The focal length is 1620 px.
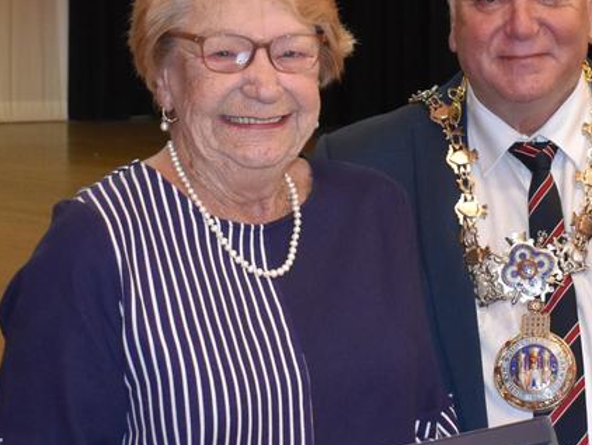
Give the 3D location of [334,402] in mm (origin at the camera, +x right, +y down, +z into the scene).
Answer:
(36, 165, 1492)

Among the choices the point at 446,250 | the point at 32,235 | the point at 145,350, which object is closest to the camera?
the point at 145,350

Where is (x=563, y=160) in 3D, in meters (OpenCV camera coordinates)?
(0.33, -0.08, 2.00)

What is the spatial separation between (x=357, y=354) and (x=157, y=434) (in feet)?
0.66

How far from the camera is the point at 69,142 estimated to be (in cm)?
1108

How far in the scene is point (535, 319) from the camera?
6.31ft

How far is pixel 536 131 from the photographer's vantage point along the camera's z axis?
2.00 metres

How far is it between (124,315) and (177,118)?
226 mm

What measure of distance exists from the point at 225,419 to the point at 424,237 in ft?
1.94

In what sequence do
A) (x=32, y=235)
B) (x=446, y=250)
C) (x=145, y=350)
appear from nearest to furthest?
(x=145, y=350) → (x=446, y=250) → (x=32, y=235)

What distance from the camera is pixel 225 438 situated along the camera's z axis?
4.75 feet

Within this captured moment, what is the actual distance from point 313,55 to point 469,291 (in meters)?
0.50

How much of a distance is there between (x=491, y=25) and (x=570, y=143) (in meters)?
0.18

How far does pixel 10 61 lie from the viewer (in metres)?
13.4

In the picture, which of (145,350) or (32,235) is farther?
(32,235)

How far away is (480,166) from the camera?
202cm

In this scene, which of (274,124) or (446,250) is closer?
(274,124)

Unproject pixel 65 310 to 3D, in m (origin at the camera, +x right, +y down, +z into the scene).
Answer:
(-0.20, 0.08, 1.42)

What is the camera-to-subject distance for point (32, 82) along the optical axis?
1356 centimetres

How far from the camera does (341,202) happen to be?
5.27ft

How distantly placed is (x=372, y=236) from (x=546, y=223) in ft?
1.42

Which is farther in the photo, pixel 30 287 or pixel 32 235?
pixel 32 235

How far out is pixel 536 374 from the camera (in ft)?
6.24
